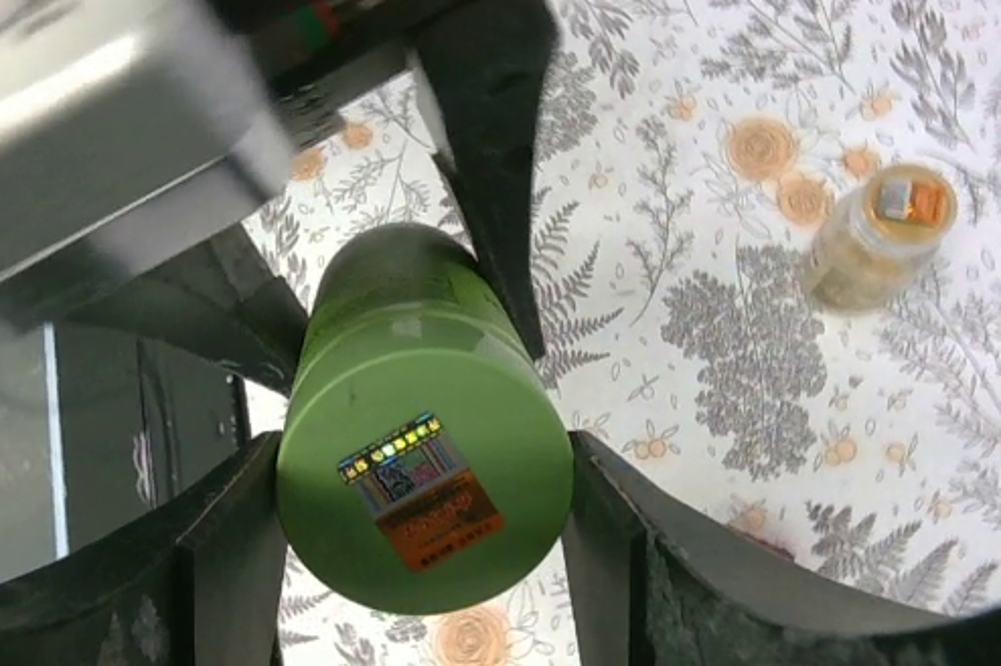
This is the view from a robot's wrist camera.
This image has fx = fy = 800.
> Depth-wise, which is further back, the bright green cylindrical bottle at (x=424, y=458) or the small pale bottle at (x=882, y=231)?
small pale bottle
